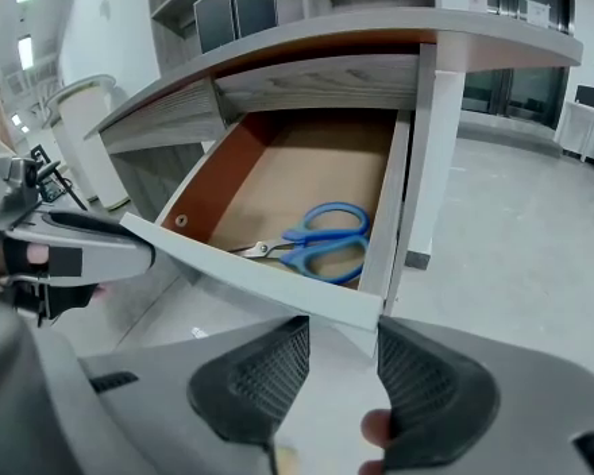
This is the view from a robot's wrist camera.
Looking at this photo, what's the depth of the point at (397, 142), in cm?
About 12.2 centimeters from the camera.
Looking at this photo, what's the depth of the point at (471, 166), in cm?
About 126.1 centimeters from the camera.
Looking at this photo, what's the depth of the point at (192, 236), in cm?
About 19.8 centimeters from the camera.
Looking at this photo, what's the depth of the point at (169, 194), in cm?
About 72.9 centimeters from the camera.
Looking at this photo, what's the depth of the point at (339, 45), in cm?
About 10.7 centimeters from the camera.
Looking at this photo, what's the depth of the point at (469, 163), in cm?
About 129.8 centimeters from the camera.
